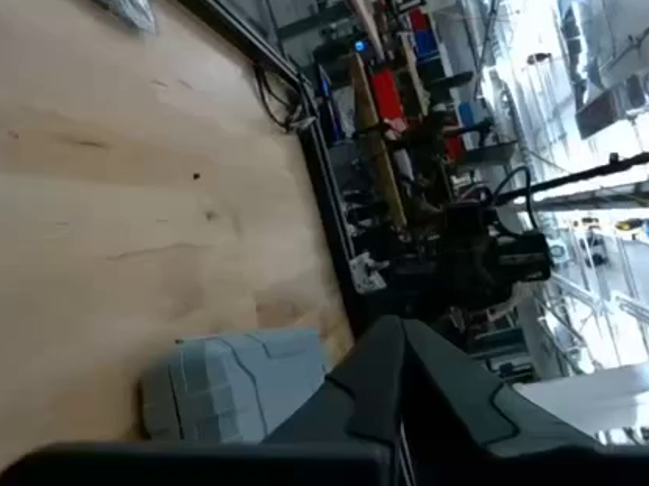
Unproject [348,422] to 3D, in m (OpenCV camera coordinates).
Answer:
(0.003, 0.022, 0.062)

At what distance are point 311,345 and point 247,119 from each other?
26.7 centimetres

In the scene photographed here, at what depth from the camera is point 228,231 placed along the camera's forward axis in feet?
1.40

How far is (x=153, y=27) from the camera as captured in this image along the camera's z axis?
1.298ft

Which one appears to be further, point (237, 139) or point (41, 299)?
point (237, 139)

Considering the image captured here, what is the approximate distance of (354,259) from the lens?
2.579 ft

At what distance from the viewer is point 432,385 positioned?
0.07 metres

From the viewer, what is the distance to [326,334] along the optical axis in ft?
1.99

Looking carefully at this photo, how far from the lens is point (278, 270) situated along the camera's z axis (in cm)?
51.5

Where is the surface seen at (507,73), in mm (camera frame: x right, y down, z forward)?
(1554, -1432, 4214)

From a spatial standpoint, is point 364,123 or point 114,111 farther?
point 364,123

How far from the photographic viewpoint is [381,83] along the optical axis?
230.3 centimetres

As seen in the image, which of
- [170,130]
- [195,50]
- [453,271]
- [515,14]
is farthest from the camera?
[515,14]

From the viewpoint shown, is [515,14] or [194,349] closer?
[194,349]

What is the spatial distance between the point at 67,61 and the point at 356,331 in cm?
56.0

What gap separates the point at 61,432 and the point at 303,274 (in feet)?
1.24

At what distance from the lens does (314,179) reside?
2.540 feet

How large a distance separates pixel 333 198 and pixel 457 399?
73.4 centimetres

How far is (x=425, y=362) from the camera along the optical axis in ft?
0.27

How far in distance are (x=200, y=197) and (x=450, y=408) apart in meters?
0.35

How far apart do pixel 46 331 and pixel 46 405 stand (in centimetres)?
3.2

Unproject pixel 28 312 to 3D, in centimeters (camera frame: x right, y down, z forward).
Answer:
(-12.6, 3.0, 21.9)

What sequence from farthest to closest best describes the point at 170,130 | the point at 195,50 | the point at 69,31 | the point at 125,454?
the point at 195,50 > the point at 170,130 > the point at 69,31 > the point at 125,454
